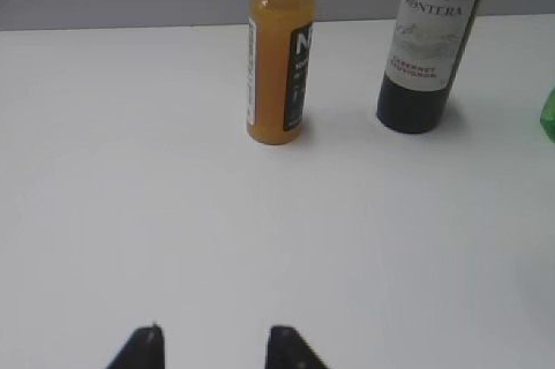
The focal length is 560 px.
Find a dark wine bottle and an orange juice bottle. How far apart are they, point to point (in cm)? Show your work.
Dark wine bottle: pixel (433, 44), depth ≈ 44.7 cm
Orange juice bottle: pixel (282, 55), depth ≈ 44.7 cm
Gap across the image ≈ 11.8 cm
Depth gap = 44.7 − 44.7 = 0.0 cm
Total distance = √(gap across the image² + depth gap²) = √(11.8² + 0.0²) = 11.8 cm
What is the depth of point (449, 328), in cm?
37.6
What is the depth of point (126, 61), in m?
0.602
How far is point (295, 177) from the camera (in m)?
0.479
